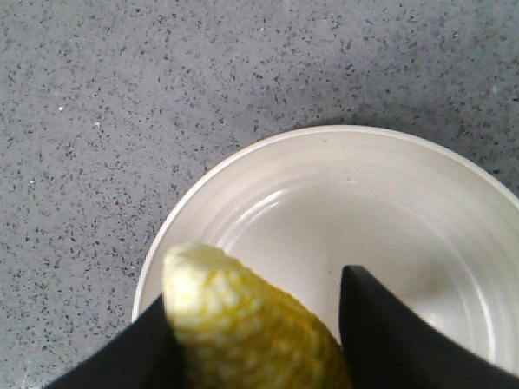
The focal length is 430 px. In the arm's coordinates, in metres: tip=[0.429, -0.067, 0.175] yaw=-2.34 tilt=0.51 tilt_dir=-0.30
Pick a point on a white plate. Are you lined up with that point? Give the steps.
White plate: pixel (309, 201)
Spot straight below the gripper: (268, 298)
Offset right in the image ≈ -0.002 m
Offset up in the image ≈ 0.032 m
Image right, in the arm's axes = (cos(yaw), sin(yaw)) = (cos(-2.34), sin(-2.34)) = (-0.696, -0.718)
Image up, in the arm's axes = (-sin(yaw), cos(yaw)) = (0.718, -0.696)
Move = offset right × image right + offset up × image up = -0.002 × (-0.696, -0.718) + 0.032 × (0.718, -0.696) = (0.024, -0.021) m
New position = tip + move = (0.429, -0.067) + (0.024, -0.021) = (0.453, -0.088) m
Distance to move = √(0.024² + (-0.021)²) = 0.032 m
Lined up (within 0.02 m)? 0.032 ≥ 0.02, so no
